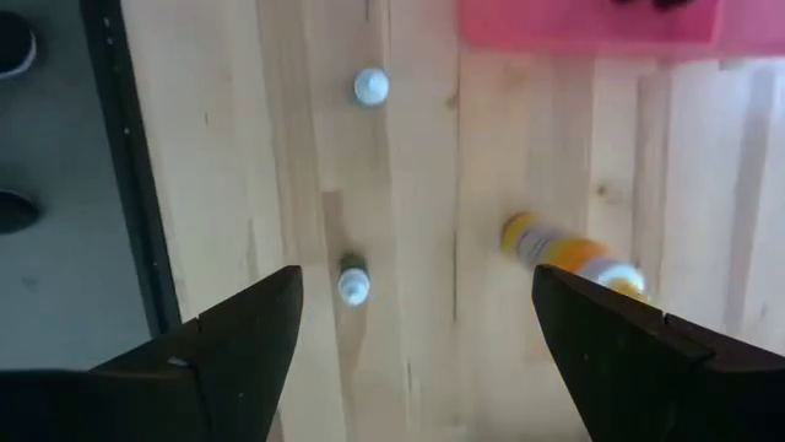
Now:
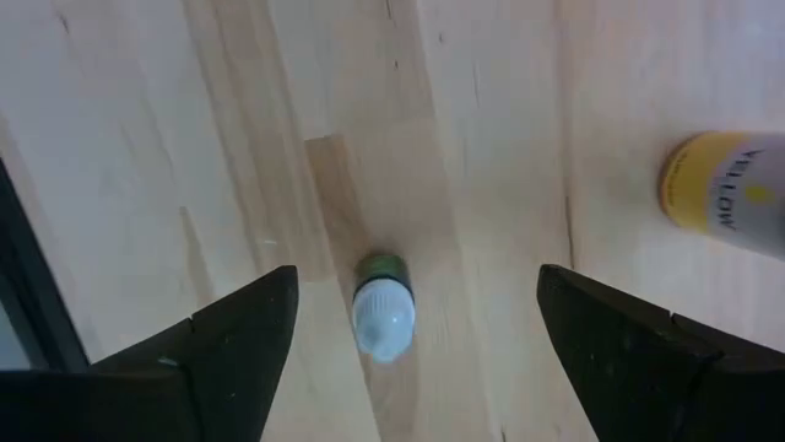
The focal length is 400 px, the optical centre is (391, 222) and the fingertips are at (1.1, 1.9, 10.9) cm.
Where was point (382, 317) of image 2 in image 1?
[356, 283]
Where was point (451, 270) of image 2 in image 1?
[391, 267]
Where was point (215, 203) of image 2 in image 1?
[268, 220]
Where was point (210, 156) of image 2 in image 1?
[270, 194]
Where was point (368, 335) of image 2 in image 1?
[347, 292]
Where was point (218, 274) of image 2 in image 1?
[262, 260]
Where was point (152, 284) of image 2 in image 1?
[224, 263]
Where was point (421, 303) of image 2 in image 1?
[373, 281]
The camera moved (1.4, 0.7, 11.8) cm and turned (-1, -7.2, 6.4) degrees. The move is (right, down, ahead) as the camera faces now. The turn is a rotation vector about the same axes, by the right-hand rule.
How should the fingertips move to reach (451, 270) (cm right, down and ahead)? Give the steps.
Same point in image 1: (391, 267)
Lens distortion: small, but the shift is too small to rely on once the turn is undone
Depth ≈ 14.0 cm
Right of the camera = (x − centre x) × depth / focal length = (451 − 391) × 14.0 / 400 = 2.1 cm
Down from the camera = (y − centre y) × depth / focal length = (270 − 222) × 14.0 / 400 = 1.7 cm
Offset = (right, down, depth) − fingertips = (2.1, 1.7, 14.0) − (1.1, 1.9, 10.9) = (1.0, -0.2, 3.1) cm
Between the fingers? no
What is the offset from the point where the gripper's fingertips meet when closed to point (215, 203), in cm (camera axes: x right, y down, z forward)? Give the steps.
Same point in image 1: (268, 220)
Lens distortion: small
Corrected for the turn = (268, 220) rotated by (1, 7.2, -6.4) degrees = (321, 224)
Shift in x = 321 − 215 = 106 px
Pixels from centre = 321 − 391 = -70 px
Depth = (focal length × move right − pixels from centre × move ahead) / shift = (400 × 1.4 − (-70) × 11.8) / 106 = (560 − (-826)) / 106 = 1386 / 106 = 13.1 cm
Right of the camera = (x − centre x) × depth / focal length = (215 − 391) × 13.1 / 400 = -5.8 cm
Down from the camera = (y − centre y) × depth / focal length = (203 − 222) × 13.1 / 400 = -0.6 cm
Offset = (right, down, depth) − fingertips = (-5.8, -0.6, 13.1) − (1.1, 1.9, 10.9) = (-6.9, -2.5, 2.2) cm
Between the fingers? no
